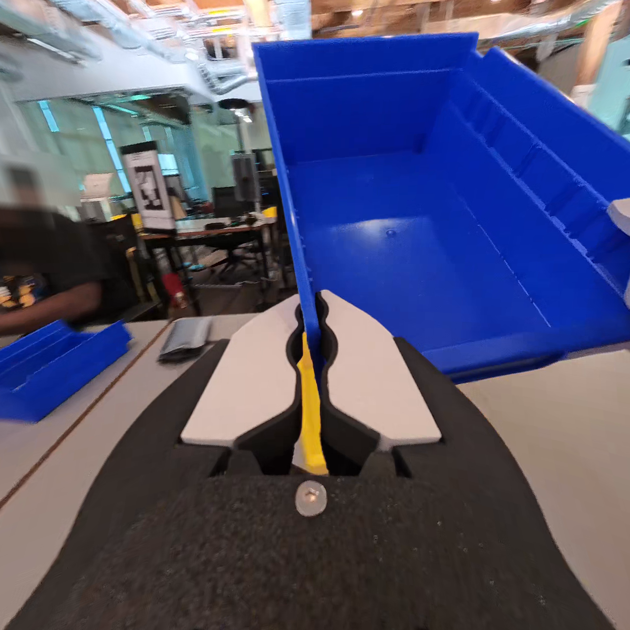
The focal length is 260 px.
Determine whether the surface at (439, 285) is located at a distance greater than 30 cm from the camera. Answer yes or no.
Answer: no
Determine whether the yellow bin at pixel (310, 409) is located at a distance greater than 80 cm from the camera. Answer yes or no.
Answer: no
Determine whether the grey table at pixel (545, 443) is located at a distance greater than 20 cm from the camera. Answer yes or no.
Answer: yes
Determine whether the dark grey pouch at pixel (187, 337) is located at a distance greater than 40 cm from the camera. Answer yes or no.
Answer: yes
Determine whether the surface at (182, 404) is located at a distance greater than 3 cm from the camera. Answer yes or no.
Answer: yes
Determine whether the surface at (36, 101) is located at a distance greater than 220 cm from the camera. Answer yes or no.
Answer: yes
